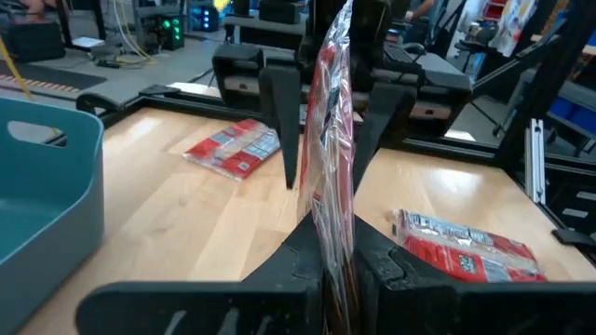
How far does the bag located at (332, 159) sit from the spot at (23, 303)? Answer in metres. 0.264 m
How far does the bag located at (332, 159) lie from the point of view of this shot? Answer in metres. 0.087 m
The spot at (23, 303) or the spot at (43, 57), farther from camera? the spot at (43, 57)
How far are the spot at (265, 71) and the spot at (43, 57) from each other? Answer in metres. 4.475 m
